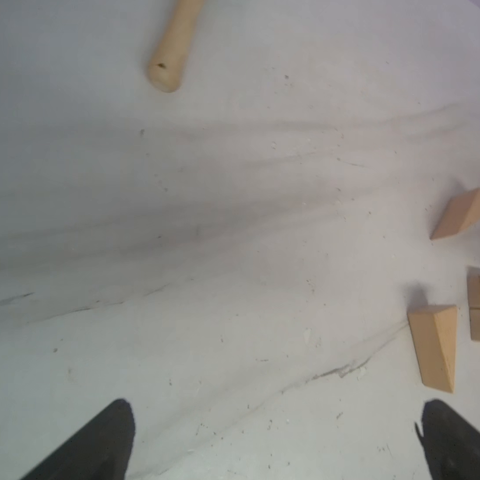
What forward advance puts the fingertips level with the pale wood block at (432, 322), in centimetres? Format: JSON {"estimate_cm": 12.6}
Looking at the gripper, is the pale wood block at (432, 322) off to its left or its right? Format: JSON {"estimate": "right"}
